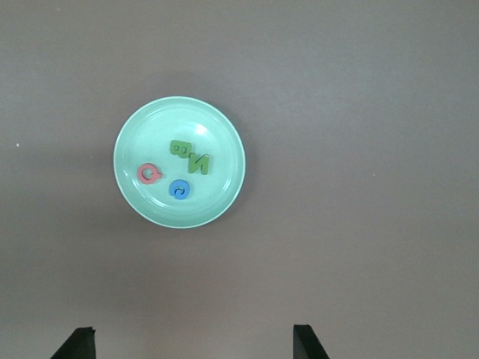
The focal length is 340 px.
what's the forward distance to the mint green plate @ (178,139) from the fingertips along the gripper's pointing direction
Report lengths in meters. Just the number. 0.368
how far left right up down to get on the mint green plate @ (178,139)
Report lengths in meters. left: 0.044, then up: 0.126
